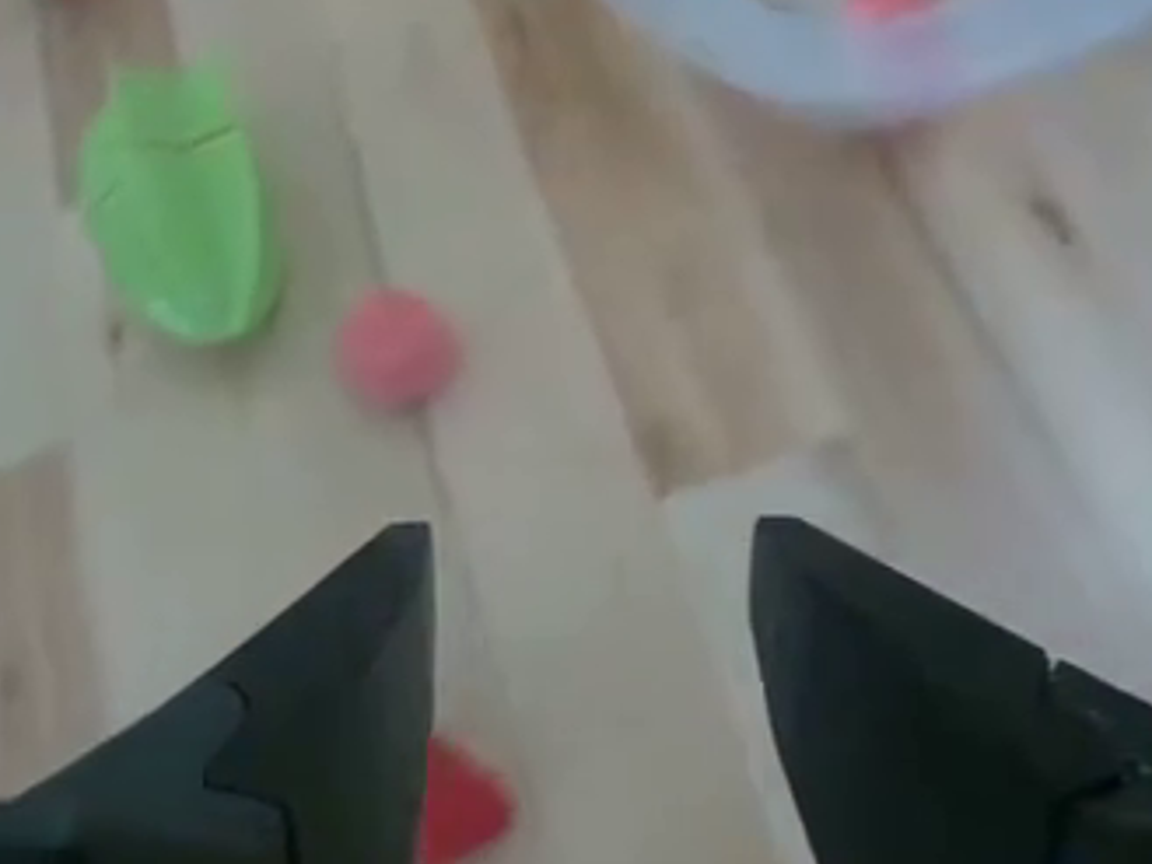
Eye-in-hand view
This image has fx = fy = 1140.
[request] the pink ball seen at x=393, y=344 how wide
Answer in centimeters.
[reply] 2.7
[request] what is distance of the pink ball seen at x=393, y=344 to the camera
Answer in centimeters.
[reply] 26.1
